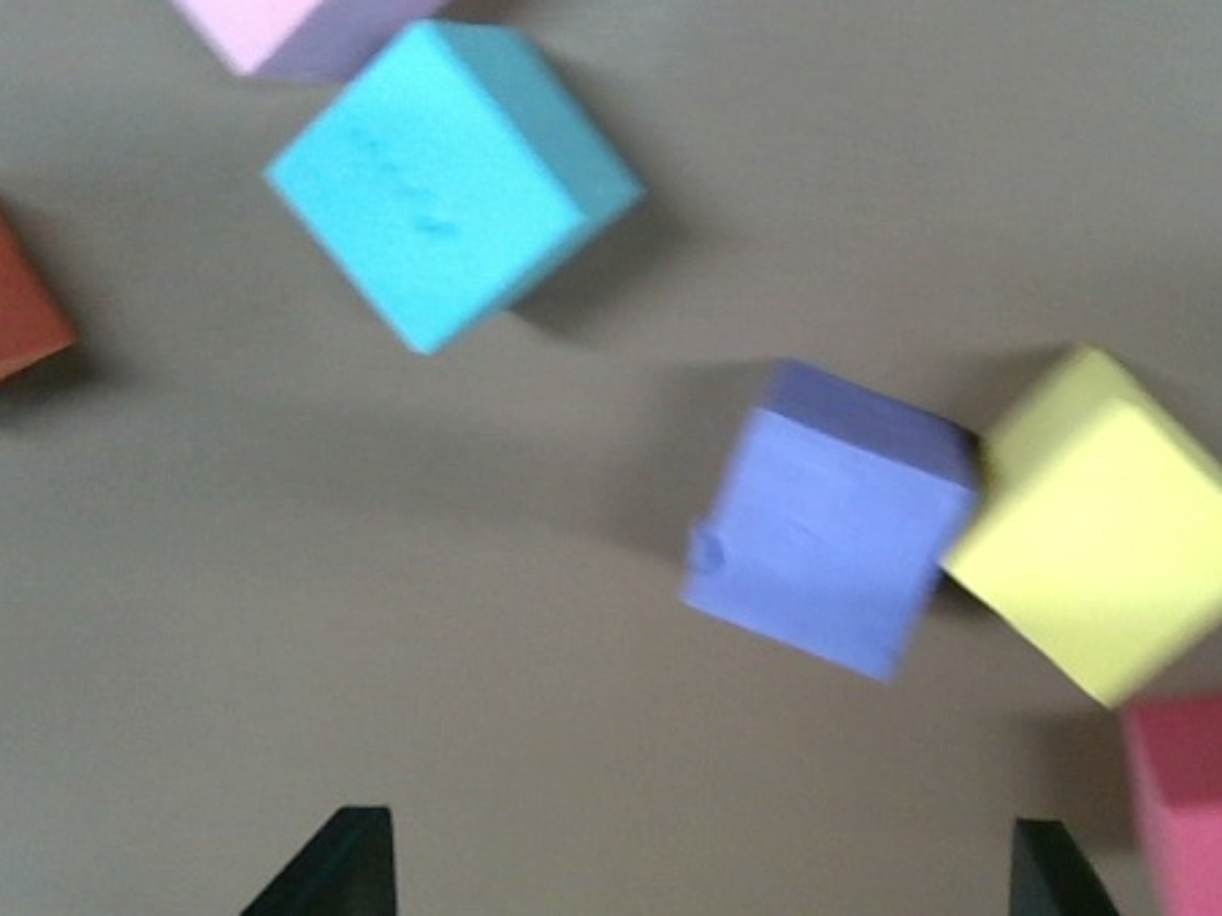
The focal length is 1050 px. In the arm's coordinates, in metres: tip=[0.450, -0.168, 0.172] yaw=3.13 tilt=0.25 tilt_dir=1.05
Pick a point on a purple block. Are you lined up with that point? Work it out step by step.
Purple block: pixel (849, 494)
Spot straight below the gripper: (787, 564)
Error right in the picture ≈ 0.017 m
Error up in the picture ≈ 0.020 m
Picture right, in the arm's axes = (cos(yaw), sin(yaw)) = (cos(3.13), sin(3.13)) = (-1.000, 0.012)
Picture up, in the arm's axes = (-sin(yaw), cos(yaw)) = (-0.012, -1.000)
Move = error right × picture right + error up × picture up = 0.017 × (-1.000, 0.012) + 0.020 × (-0.012, -1.000) = (-0.017, -0.020) m
Target = tip + move = (0.450, -0.168) + (-0.017, -0.020) = (0.433, -0.188) m
Length of the move = √((-0.017)² + (-0.020)²) = 0.026 m
Lined up (within 0.02 m)? 0.026 ≥ 0.02, so no
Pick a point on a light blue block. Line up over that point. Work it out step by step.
Light blue block: pixel (456, 174)
Spot straight below the gripper: (787, 564)
Error right in the picture ≈ -0.079 m
Error up in the picture ≈ 0.102 m
Picture right, in the arm's axes = (cos(yaw), sin(yaw)) = (cos(3.13), sin(3.13)) = (-1.000, 0.012)
Picture up, in the arm's axes = (-sin(yaw), cos(yaw)) = (-0.012, -1.000)
Move = error right × picture right + error up × picture up = -0.079 × (-1.000, 0.012) + 0.102 × (-0.012, -1.000) = (0.078, -0.103) m
Target = tip + move = (0.450, -0.168) + (0.078, -0.103) = (0.528, -0.271) m
Length of the move = √(0.078² + (-0.103)²) = 0.129 m
Lined up before moving (within 0.02 m)? 0.129 ≥ 0.02, so no
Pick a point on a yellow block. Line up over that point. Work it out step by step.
Yellow block: pixel (1114, 543)
Spot straight below the gripper: (787, 564)
Error right in the picture ≈ 0.085 m
Error up in the picture ≈ 0.007 m
Picture right, in the arm's axes = (cos(yaw), sin(yaw)) = (cos(3.13), sin(3.13)) = (-1.000, 0.012)
Picture up, in the arm's axes = (-sin(yaw), cos(yaw)) = (-0.012, -1.000)
Move = error right × picture right + error up × picture up = 0.085 × (-1.000, 0.012) + 0.007 × (-0.012, -1.000) = (-0.085, -0.006) m
Target = tip + move = (0.450, -0.168) + (-0.085, -0.006) = (0.365, -0.174) m
Length of the move = √((-0.085)² + (-0.006)²) = 0.085 m
Lined up before moving (within 0.02 m)? 0.085 ≥ 0.02, so no
